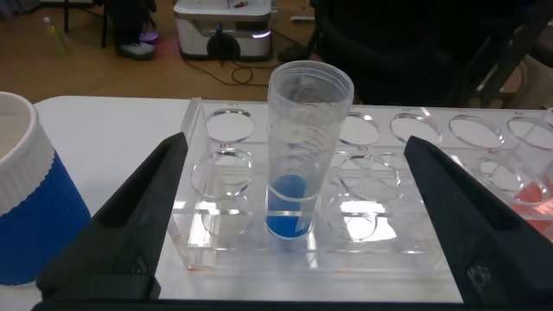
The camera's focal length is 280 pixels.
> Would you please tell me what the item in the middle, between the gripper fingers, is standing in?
In the clear rack.
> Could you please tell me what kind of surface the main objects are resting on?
They are resting on a white tabletop.
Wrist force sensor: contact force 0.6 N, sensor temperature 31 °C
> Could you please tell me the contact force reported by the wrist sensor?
0.6 N
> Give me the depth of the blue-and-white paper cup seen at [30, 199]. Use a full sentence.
Relative to the camera, the blue-and-white paper cup seen at [30, 199] sits at a depth of 127 millimetres.
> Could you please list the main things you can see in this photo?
I can see a clear tube of blue liquid, a clear rack, a blue-and-white cup, part of a container with something red, and black gripper fingers.
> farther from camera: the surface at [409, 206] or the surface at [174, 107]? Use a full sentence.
Comparing how far the surface at [409, 206] and the surface at [174, 107] are from the camera, the farther is the surface at [174, 107].
